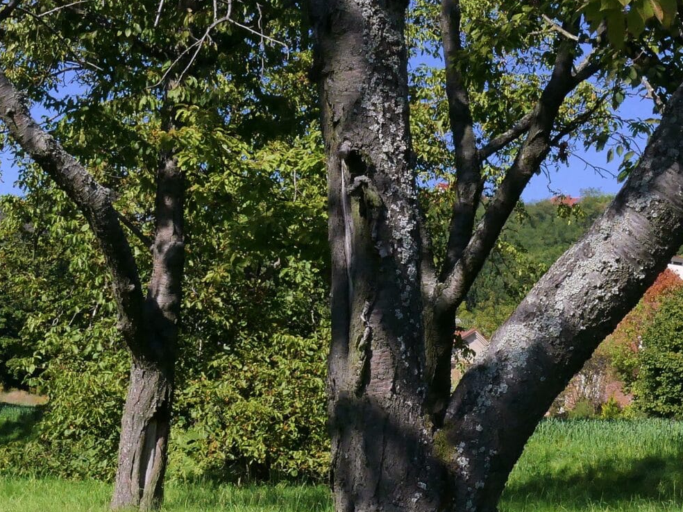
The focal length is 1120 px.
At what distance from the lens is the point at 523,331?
306cm

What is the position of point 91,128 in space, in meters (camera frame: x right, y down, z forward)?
(-2.48, -1.27, 11.34)

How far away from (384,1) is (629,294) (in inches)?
43.8

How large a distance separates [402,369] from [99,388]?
52.8 feet

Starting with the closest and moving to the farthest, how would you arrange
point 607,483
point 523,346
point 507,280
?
point 523,346
point 607,483
point 507,280

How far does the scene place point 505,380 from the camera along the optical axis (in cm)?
306

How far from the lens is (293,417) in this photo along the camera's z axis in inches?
681

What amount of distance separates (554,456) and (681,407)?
2445cm

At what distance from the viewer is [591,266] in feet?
10.0

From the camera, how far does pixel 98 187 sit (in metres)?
8.41

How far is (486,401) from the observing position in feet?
10.1

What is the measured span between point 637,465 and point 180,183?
8.72 metres

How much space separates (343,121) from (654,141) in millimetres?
891

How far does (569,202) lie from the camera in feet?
40.7

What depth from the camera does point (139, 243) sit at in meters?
18.7

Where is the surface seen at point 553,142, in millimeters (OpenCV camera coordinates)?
(1533, -817, 7991)

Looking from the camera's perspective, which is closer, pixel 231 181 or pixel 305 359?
pixel 231 181

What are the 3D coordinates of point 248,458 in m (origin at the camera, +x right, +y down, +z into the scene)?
(-1.48, 3.28, 18.08)

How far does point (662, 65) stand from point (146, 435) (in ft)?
20.6

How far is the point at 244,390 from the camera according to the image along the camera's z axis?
17.7 m

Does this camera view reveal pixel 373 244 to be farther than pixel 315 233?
No

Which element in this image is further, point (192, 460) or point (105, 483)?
point (192, 460)

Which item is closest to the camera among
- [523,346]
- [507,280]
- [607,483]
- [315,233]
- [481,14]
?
[523,346]
